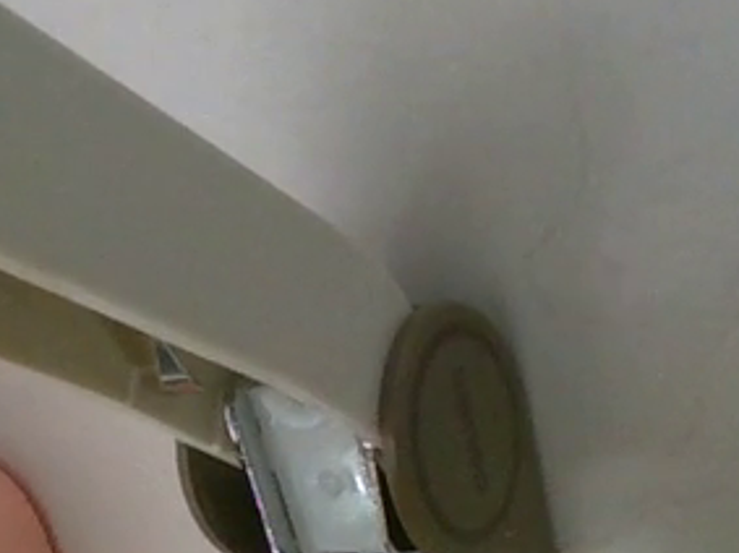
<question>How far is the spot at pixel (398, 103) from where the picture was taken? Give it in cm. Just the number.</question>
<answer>10.9</answer>
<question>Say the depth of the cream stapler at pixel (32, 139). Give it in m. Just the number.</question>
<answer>0.059</answer>
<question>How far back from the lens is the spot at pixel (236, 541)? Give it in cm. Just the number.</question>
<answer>10.1</answer>
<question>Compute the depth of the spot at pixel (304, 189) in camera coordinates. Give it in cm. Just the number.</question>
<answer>11.7</answer>
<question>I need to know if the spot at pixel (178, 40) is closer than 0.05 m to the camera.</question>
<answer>No.</answer>
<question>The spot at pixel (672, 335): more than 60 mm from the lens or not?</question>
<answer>Yes.</answer>
